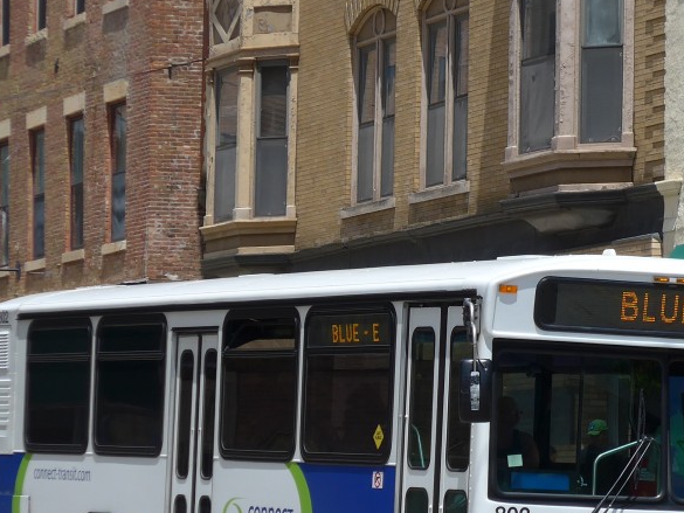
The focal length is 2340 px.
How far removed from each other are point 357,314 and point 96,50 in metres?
24.6

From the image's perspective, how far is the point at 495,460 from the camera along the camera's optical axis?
511 inches

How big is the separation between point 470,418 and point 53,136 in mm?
27871

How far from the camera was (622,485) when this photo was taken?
1317 centimetres

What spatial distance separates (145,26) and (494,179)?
962 centimetres

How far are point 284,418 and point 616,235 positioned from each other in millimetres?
12267

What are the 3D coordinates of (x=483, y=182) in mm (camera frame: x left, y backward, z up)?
(-1728, -28580, 901)

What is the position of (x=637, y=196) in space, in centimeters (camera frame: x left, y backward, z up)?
(-331, -2611, 67)

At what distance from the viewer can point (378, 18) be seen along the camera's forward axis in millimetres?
31653

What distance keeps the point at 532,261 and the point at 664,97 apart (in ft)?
42.7

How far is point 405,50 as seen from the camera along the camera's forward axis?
30611 millimetres

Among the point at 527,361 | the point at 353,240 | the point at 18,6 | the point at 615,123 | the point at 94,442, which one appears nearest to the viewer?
the point at 527,361

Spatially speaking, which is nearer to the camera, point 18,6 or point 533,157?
point 533,157

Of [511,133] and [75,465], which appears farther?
[511,133]

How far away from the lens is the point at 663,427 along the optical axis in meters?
13.3

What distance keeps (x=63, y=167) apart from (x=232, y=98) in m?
6.05

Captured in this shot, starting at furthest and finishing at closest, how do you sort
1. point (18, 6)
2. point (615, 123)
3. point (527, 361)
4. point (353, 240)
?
point (18, 6)
point (353, 240)
point (615, 123)
point (527, 361)

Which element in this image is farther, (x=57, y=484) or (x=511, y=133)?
(x=511, y=133)

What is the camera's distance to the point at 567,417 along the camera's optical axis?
13157 millimetres

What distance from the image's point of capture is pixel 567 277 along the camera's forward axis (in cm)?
1320

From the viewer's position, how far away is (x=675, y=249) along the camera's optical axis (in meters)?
25.5

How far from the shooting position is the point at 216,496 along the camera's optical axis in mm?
15613

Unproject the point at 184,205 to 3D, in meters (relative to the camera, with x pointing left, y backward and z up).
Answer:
(2.41, -35.98, 0.78)
